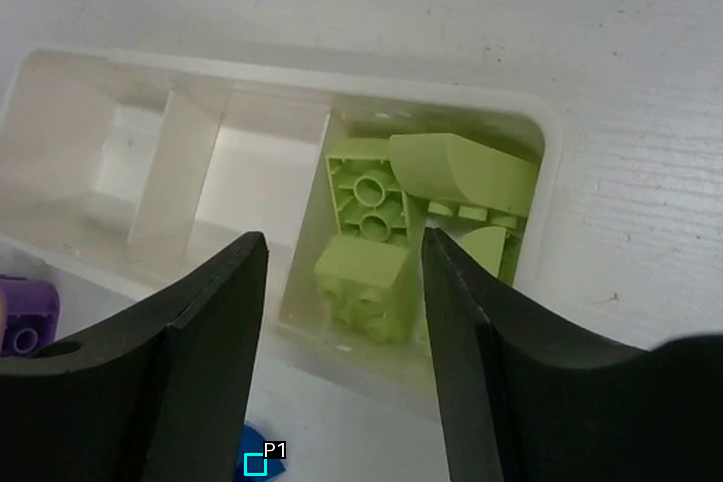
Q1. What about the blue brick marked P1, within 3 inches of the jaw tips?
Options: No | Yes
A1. No

